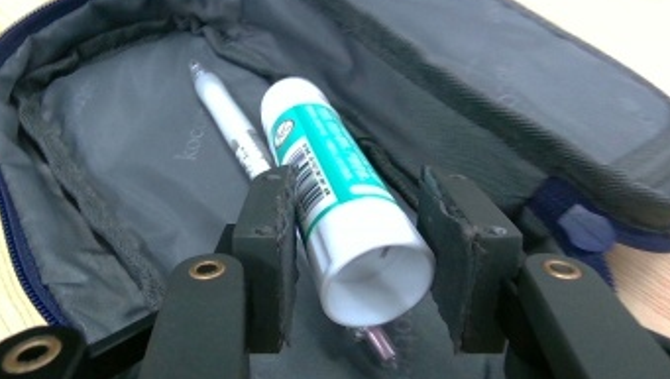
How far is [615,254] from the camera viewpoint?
0.489 ft

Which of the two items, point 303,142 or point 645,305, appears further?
point 645,305

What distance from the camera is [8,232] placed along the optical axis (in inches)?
4.77

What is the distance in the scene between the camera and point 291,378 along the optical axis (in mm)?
128

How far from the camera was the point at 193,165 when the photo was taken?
16.3 centimetres

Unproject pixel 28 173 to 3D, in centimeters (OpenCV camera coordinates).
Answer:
(-10.5, -0.5, 14.2)

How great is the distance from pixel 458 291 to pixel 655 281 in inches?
4.20

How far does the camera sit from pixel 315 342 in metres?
0.132

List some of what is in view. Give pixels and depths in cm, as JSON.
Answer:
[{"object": "white-and-teal glue stick", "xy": [340, 205], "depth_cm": 9.1}, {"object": "pen", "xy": [226, 126], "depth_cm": 16.7}]

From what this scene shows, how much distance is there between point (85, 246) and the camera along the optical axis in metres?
0.140

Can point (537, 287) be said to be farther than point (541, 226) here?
No

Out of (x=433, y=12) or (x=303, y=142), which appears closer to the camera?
(x=303, y=142)

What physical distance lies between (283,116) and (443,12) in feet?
0.258

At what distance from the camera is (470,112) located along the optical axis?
124 mm

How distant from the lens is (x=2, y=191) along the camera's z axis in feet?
0.423

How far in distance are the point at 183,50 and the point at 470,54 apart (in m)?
0.129

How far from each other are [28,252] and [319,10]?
0.125 metres

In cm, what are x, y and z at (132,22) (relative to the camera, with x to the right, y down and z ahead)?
(-9.2, -7.6, 18.8)
